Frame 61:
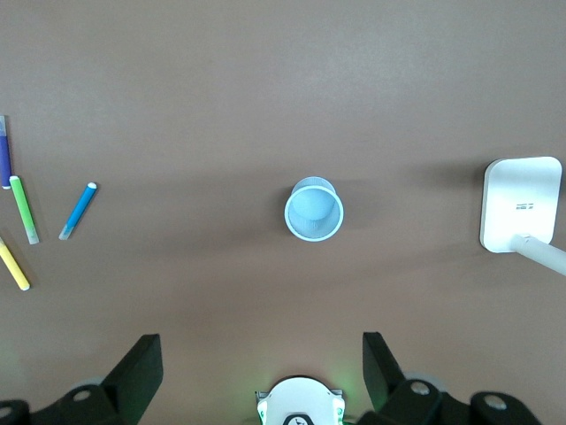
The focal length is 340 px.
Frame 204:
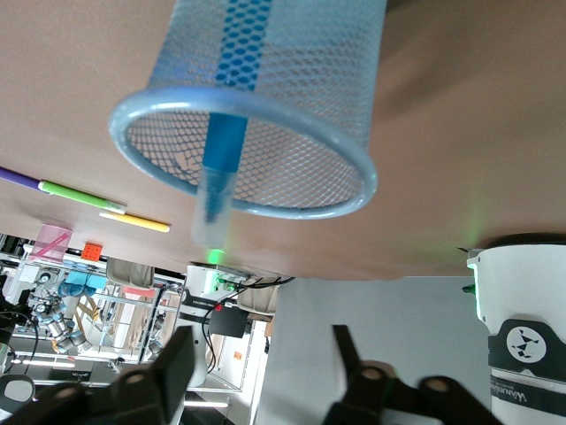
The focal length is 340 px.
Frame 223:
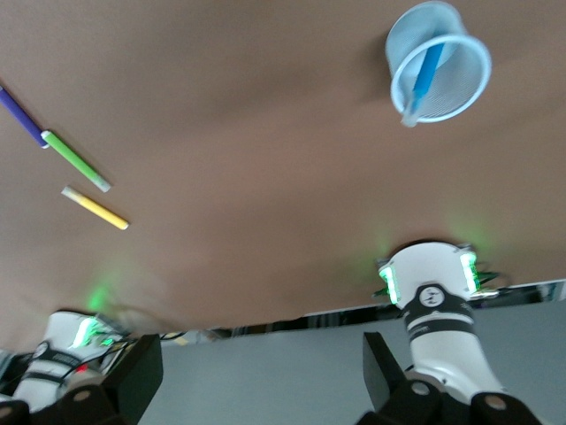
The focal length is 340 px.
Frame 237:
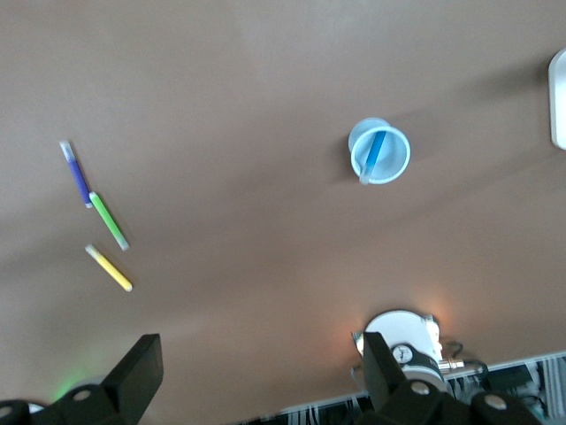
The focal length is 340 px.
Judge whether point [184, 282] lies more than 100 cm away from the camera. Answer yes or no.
No
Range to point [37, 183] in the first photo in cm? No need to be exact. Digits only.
64
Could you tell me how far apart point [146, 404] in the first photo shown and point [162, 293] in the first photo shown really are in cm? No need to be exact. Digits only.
60
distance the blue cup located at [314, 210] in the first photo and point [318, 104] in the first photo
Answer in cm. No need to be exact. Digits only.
18
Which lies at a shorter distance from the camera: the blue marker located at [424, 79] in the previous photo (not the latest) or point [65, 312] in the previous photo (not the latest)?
blue marker located at [424, 79] in the previous photo (not the latest)
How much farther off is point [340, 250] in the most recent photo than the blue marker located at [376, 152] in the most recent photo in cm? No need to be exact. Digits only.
15
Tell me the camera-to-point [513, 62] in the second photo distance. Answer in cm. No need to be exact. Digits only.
17
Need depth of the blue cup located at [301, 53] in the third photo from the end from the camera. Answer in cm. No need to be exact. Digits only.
10
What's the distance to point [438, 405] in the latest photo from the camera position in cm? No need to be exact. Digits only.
10
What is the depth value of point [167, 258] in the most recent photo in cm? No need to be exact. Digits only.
75
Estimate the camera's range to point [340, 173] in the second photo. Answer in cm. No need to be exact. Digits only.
14
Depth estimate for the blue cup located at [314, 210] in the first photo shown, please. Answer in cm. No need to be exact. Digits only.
62
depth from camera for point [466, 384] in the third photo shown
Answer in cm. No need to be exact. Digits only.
51
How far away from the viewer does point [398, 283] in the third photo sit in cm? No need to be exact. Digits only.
67
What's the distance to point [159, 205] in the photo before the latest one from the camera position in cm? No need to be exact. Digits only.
65
